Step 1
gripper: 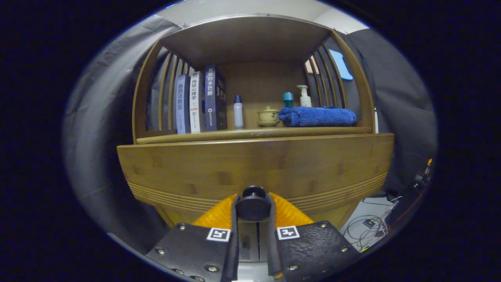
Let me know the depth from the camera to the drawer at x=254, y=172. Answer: 148 mm
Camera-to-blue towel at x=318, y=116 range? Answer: 242 mm
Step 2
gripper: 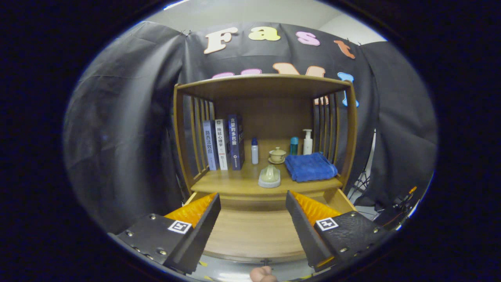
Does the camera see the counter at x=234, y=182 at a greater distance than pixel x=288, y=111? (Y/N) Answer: N
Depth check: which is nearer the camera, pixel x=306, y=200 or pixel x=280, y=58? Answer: pixel x=306, y=200
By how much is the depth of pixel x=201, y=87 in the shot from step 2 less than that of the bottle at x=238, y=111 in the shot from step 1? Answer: 88 mm
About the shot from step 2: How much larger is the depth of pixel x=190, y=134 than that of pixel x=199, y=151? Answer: 258 mm
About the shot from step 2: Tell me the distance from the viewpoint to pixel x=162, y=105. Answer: 599 mm
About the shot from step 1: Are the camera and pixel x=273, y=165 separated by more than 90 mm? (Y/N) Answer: Y
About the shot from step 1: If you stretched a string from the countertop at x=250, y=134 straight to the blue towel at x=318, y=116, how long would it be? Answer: 159 mm
